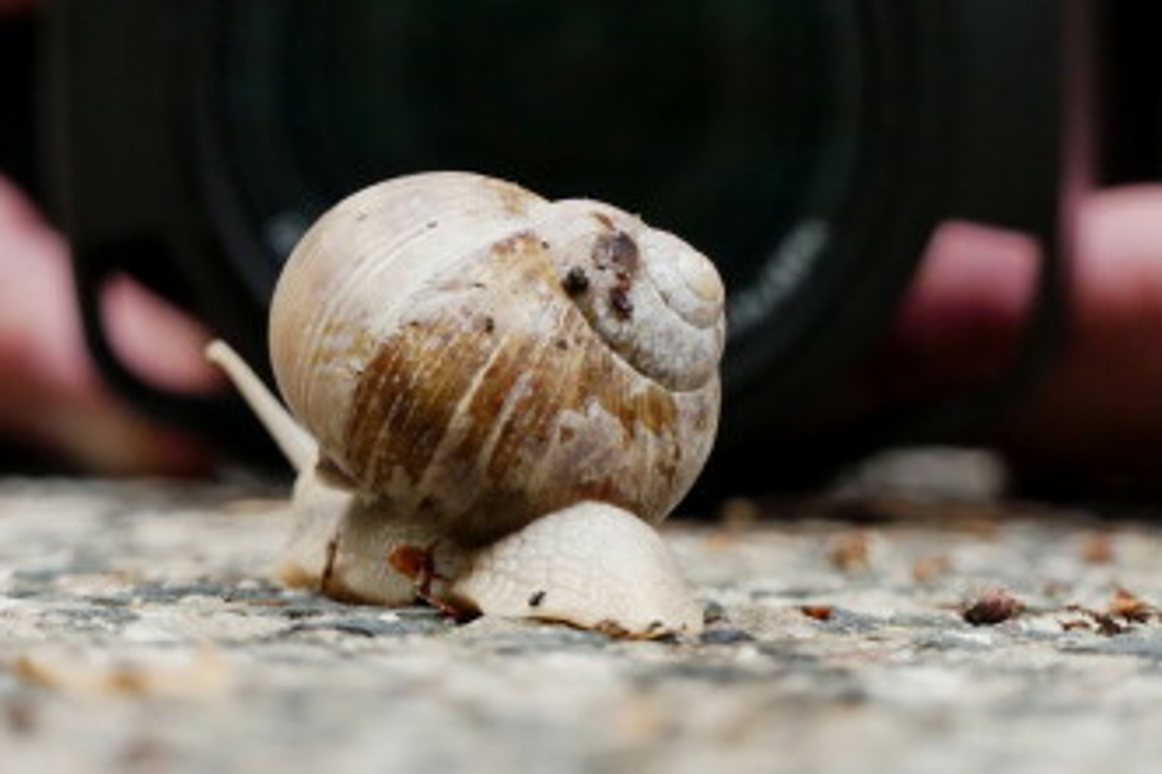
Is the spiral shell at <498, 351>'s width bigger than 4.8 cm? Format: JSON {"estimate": false}
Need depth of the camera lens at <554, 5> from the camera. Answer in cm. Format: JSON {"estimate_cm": 37.5}
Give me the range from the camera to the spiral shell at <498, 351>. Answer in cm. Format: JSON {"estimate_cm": 29.0}
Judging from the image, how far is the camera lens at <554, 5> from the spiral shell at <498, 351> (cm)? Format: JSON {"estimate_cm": 9.0}
